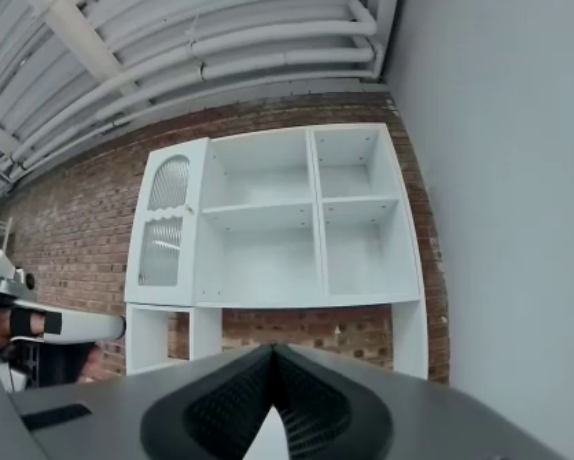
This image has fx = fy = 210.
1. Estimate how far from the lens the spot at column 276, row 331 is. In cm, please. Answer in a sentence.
In camera coordinates, the spot at column 276, row 331 has a depth of 82.4 cm.
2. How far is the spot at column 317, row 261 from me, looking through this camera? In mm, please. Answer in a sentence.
The spot at column 317, row 261 lies at roughly 599 mm from the camera.
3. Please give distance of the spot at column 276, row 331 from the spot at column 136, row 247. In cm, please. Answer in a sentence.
The vector from the spot at column 276, row 331 to the spot at column 136, row 247 has a length of 65.7 cm.
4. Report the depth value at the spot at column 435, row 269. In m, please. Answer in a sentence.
The spot at column 435, row 269 lies at roughly 0.845 m from the camera.
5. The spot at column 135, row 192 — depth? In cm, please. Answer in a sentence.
Looking through the camera, the spot at column 135, row 192 is about 114.3 cm away.
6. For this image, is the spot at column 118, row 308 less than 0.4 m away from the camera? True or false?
False
